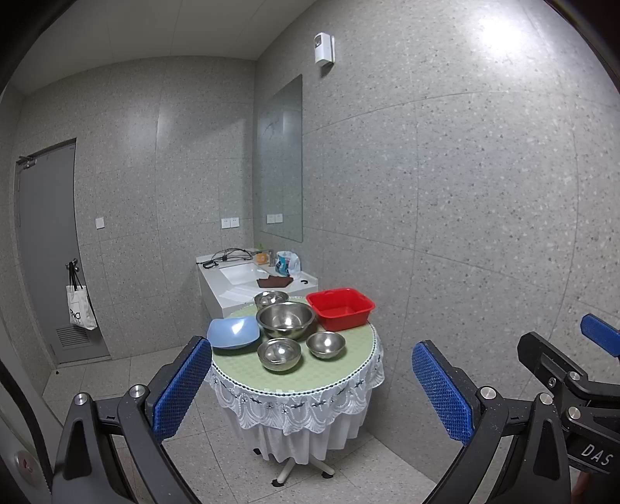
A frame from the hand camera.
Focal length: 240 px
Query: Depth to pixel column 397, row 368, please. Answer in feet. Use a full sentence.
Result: The depth of pixel column 397, row 368 is 3.4 ft.
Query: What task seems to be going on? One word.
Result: Tidying
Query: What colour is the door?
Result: The door is grey.
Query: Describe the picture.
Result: A robot gripper with blue pads faces a round, cloth-covered table holding metal bowls, a blue dish and a red basin, in a grey-walled room with a sink and mirror.
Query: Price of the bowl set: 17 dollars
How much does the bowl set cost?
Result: The bowl set costs 17 dollars.
